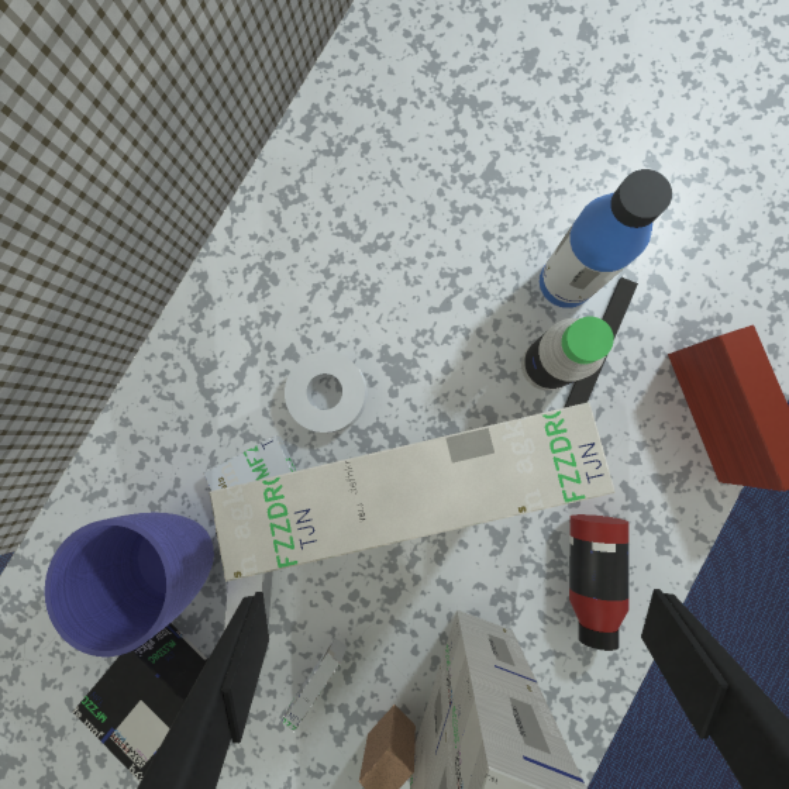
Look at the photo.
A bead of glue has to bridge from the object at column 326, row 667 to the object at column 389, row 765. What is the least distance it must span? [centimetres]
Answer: 5
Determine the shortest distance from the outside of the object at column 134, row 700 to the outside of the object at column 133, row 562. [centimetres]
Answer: 1
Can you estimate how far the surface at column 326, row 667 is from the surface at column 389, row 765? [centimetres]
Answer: 8
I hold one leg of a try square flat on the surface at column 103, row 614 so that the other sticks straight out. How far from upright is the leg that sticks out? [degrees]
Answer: 86
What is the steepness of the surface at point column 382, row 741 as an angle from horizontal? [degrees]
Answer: 90
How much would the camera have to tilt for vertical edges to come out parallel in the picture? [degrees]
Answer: 83
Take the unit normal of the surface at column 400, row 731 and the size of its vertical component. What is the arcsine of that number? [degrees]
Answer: 0
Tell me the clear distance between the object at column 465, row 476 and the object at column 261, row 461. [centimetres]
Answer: 2
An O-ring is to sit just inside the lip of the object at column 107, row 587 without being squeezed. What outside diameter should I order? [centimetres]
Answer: 9
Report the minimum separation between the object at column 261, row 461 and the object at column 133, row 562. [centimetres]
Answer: 2
